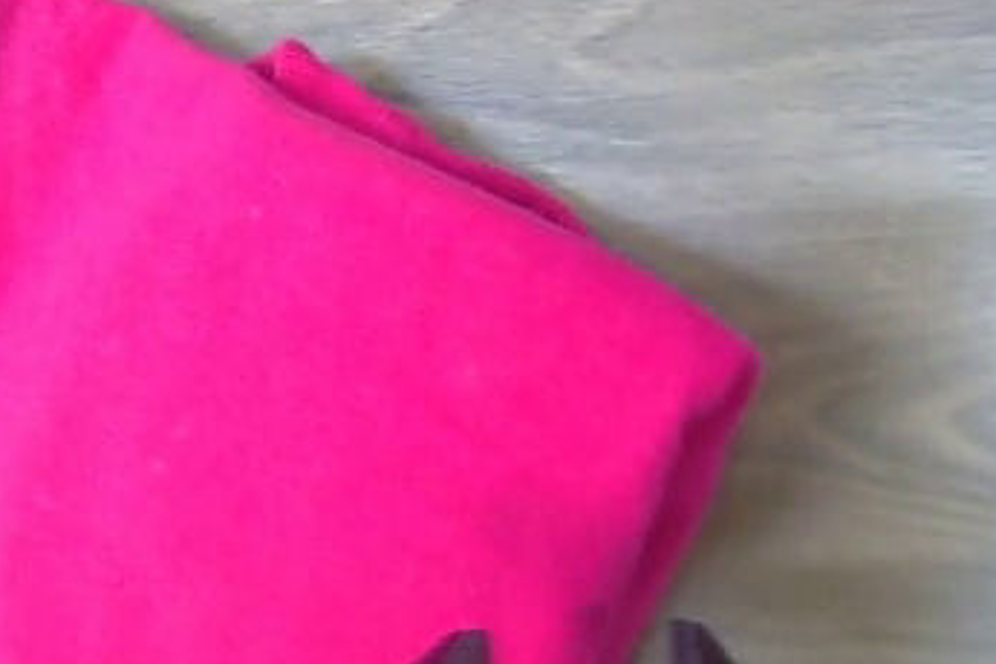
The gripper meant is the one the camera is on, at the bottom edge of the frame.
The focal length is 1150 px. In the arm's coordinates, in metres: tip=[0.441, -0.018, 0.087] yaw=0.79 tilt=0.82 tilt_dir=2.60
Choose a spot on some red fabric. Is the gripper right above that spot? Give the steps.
Red fabric: pixel (137, 391)
Going straight down, the gripper lands at: (646, 596)
Offset right in the picture ≈ -0.088 m
Offset up in the picture ≈ 0.035 m
Picture right, in the arm's axes = (cos(yaw), sin(yaw)) = (cos(0.79), sin(0.79)) = (0.704, 0.710)
Picture up, in the arm's axes = (-sin(yaw), cos(yaw)) = (-0.710, 0.704)
Move = offset right * picture right + offset up * picture up = -0.088 * (0.704, 0.710) + 0.035 * (-0.710, 0.704) = (-0.087, -0.038) m
New position = tip + move = (0.441, -0.018) + (-0.087, -0.038) = (0.354, -0.056) m
Distance to move = sqrt((-0.087)^2 + (-0.038)^2) = 0.095 m
Lined up (within 0.02 m)? 0.095 >= 0.02, so no
